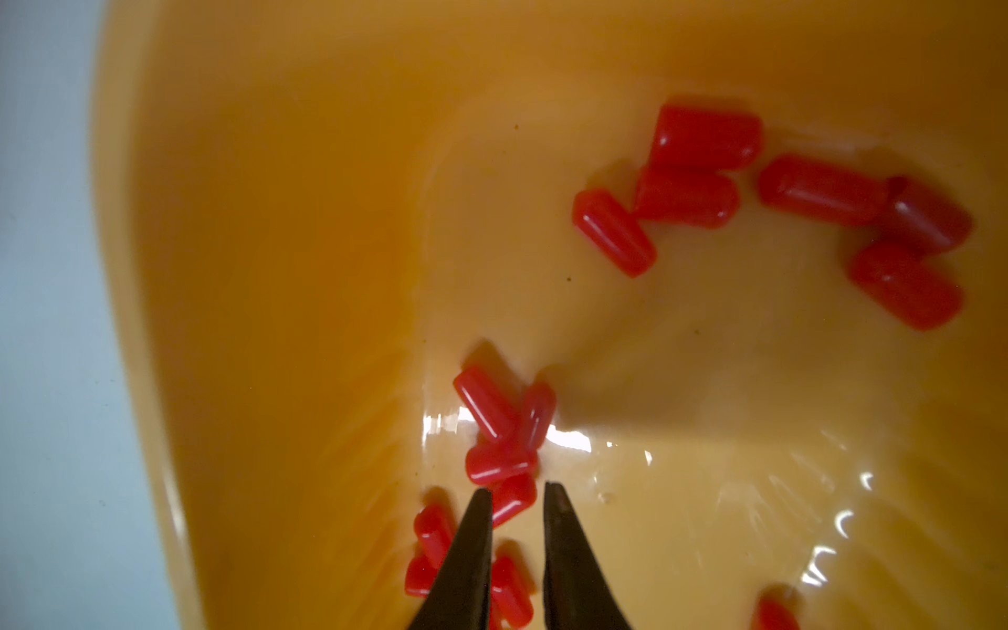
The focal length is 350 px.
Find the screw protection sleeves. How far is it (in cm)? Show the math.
Position in the image: (703, 142)
Edges: (655, 132), (761, 146)
Span in the image = sqrt((761 - 655)**2 + (146 - 132)**2) = 107 px
True span ~ 2.4 cm
Depth = focal length * true span / span in the image = 350 * 2.4 / 107 = 7.9 cm
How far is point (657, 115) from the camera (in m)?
0.083
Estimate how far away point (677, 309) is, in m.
0.097
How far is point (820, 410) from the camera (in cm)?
9.9
